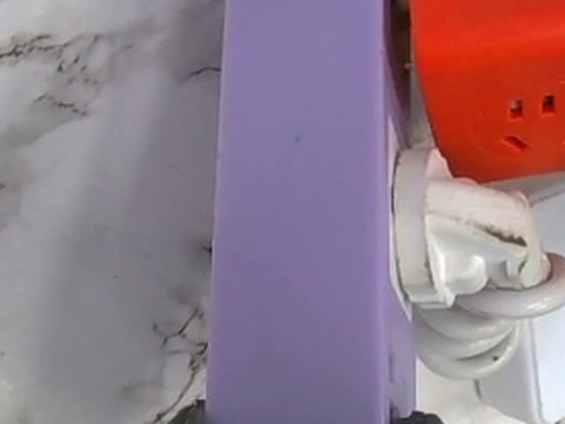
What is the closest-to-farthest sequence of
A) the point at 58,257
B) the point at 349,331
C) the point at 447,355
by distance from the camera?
the point at 349,331, the point at 447,355, the point at 58,257

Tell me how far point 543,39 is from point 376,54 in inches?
1.17

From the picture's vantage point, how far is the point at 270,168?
5.78 inches

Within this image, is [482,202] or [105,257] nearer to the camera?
[482,202]

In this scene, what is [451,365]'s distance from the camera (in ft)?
0.586

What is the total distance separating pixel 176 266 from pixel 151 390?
3.4cm

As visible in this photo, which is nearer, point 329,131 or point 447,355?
point 329,131

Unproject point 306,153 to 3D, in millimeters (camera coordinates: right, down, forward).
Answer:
(5, -10, 146)

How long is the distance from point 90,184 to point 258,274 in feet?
0.240

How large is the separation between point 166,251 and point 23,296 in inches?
1.44

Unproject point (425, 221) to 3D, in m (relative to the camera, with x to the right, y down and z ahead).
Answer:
(0.026, 0.002, 0.146)

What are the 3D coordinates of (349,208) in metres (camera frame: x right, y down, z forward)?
(0.012, 0.000, 0.141)

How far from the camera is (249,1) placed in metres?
0.161

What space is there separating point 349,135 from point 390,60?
21mm

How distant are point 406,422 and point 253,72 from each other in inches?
2.78

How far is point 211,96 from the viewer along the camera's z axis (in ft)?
0.692

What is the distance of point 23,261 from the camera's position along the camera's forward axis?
0.630 feet

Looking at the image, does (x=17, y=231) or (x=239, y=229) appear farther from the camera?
(x=17, y=231)

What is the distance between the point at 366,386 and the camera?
0.129 metres

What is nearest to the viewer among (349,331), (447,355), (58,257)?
(349,331)

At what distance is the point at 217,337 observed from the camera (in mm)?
138

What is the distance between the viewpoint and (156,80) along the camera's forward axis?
203 millimetres

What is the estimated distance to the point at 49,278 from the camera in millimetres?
195
